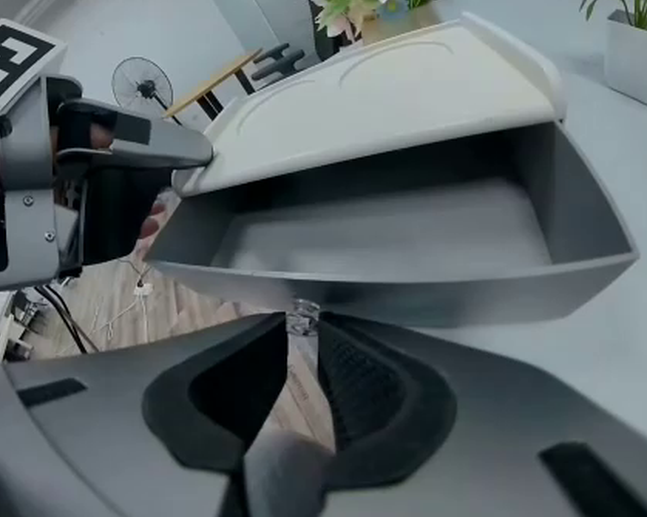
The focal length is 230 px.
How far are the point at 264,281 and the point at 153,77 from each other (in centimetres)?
313.5

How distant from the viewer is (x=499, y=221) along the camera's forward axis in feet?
0.375

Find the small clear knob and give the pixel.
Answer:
[300, 315]

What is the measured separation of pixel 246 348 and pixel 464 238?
0.118 meters

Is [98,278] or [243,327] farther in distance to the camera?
[98,278]

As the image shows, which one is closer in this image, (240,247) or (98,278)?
(240,247)

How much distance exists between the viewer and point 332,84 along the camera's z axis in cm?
14.3

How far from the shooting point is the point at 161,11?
1362 mm

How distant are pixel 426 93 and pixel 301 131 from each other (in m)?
0.074

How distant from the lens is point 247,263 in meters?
0.170

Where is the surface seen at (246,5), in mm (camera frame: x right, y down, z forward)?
(-678, -2289, 1283)

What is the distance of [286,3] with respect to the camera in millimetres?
1029

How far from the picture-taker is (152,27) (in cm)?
144.3

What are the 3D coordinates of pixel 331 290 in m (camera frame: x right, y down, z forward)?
(0.004, 0.015, 0.109)

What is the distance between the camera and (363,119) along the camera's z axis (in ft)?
0.348

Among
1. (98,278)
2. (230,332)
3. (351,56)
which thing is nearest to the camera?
(230,332)

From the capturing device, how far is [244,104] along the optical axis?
203mm

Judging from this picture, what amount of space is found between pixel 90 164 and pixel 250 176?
10.0 centimetres
